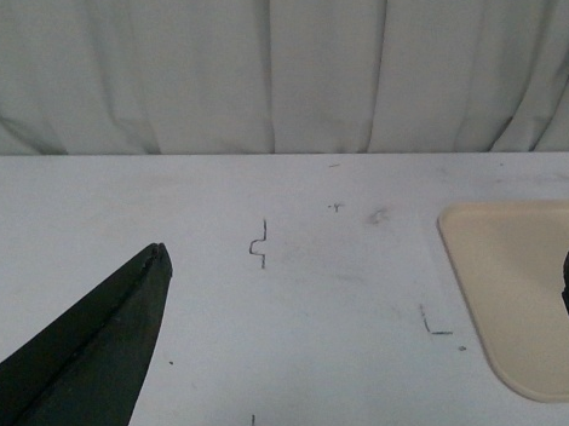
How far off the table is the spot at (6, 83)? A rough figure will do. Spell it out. eleven centimetres
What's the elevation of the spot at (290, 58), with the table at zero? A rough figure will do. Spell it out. fifteen centimetres
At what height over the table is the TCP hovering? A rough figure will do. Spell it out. twenty-six centimetres
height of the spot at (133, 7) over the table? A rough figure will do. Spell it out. twenty-one centimetres
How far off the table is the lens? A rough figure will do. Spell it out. thirty-three centimetres
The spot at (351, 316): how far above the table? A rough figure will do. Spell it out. zero centimetres
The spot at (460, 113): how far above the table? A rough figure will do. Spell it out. seven centimetres
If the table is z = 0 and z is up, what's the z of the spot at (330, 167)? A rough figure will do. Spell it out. zero centimetres
